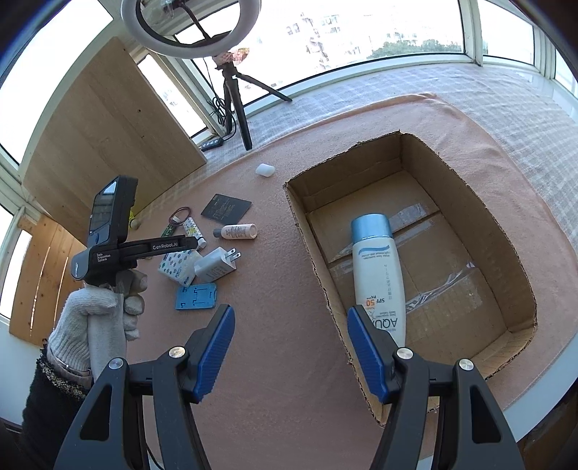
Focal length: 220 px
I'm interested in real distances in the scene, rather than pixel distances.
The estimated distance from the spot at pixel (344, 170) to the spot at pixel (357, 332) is 8.1 in.
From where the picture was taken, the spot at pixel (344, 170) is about 9.8 in away.
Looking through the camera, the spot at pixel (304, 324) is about 9.2 in away.
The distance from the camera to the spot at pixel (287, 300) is 9.9 in.
